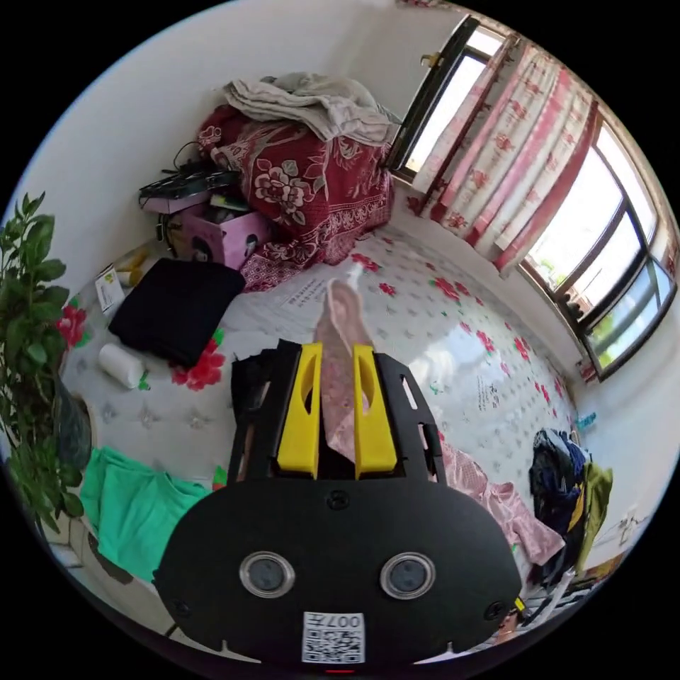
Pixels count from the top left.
Quick one: depth of the spot at pixel [343, 251]?
1.112 m or so.
Quick one: depth of the spot at pixel [418, 219]?
1.492 m or so.
Quick one: depth of the spot at pixel [441, 275]?
1.456 m or so.
Quick one: depth of the spot at pixel [273, 261]?
0.793 m or so.
Quick one: depth of the spot at pixel [455, 287]?
1.426 m or so.
Quick one: depth of the spot at pixel [167, 331]?
0.456 m or so.
Could you estimate how far the spot at pixel [503, 465] is from the camera?
It's about 0.654 m away.
dist the spot at pixel [503, 465] to the spot at pixel [441, 275]?
Roughly 1.395 m in a straight line.
